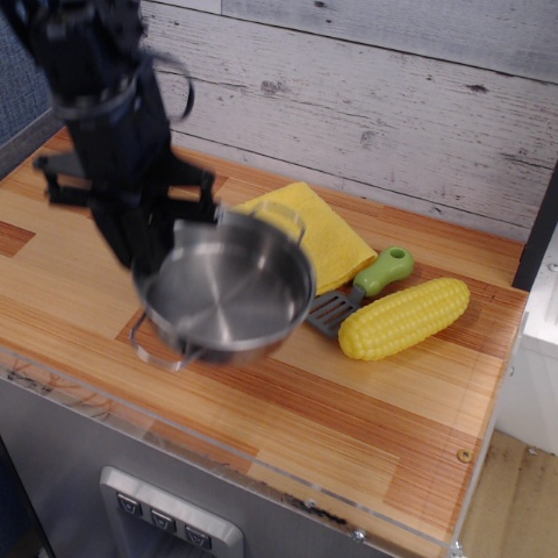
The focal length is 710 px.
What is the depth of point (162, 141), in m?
0.36
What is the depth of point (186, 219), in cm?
35.8
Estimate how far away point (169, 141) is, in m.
0.36
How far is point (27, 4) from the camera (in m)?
0.31
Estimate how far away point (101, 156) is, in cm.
33.8
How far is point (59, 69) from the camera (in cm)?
30.6
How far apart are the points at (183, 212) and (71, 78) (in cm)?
8.5
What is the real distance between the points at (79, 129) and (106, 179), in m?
0.03
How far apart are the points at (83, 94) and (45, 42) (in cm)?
2.7
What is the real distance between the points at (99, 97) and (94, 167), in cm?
4.2
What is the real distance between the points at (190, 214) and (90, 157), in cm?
5.6
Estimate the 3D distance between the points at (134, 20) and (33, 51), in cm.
4.7
